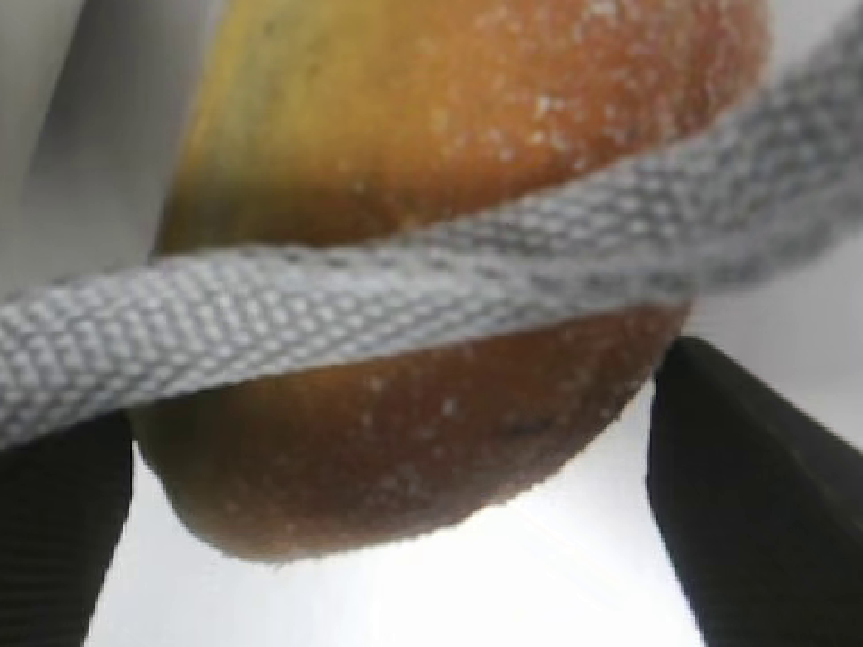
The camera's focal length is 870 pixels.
[request] how far should the hand go to the side and up or down to be in front of the golden-brown bread @ (467, 90)
[reply] Depth aside, aligning with the golden-brown bread @ (467, 90) needs a move of 0.7 cm to the right and 5.1 cm up.
[request] Camera distance of the golden-brown bread @ (467, 90)?
[reply] The golden-brown bread @ (467, 90) lies at roughly 7.9 cm from the camera.
